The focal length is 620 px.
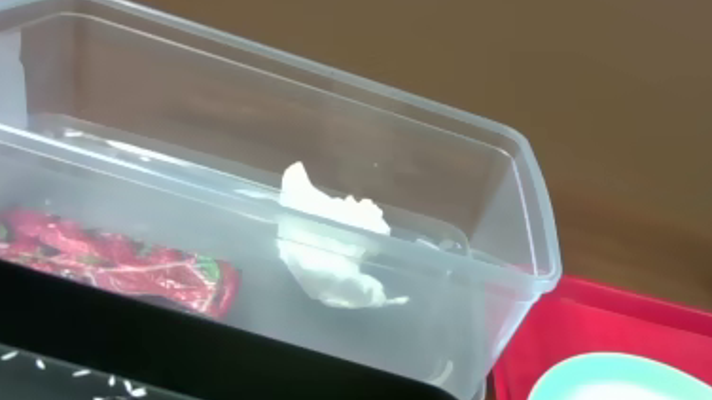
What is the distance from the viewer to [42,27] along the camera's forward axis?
400mm

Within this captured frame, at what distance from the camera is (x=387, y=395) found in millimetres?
282

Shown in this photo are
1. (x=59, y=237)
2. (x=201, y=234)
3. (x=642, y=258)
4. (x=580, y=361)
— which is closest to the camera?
(x=201, y=234)

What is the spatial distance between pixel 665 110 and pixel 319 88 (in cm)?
36.3

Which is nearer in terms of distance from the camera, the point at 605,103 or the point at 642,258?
the point at 642,258

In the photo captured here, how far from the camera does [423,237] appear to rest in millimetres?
451

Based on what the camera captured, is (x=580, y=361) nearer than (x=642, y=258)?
Yes

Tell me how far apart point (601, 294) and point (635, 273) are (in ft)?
0.27

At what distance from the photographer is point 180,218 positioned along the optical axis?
278mm

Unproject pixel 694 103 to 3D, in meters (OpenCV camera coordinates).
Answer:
(0.333, -0.096, 0.565)

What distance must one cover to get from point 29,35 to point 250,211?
21.9 cm

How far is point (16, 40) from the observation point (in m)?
0.38

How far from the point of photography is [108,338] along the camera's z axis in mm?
293

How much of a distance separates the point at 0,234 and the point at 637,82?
0.52 meters

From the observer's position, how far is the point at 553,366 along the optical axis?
0.35m

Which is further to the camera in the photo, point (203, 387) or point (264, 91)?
point (264, 91)

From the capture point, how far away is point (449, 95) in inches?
23.50

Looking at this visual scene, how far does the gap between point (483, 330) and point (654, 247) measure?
362mm

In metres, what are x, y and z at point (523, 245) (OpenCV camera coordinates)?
(0.088, 0.024, 0.313)

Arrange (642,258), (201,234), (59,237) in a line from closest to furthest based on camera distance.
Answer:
(201,234) → (59,237) → (642,258)

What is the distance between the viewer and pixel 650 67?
554mm

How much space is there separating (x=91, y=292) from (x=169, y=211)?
0.05 metres

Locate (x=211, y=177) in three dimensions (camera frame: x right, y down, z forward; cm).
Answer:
(-9.8, -1.5, 44.7)
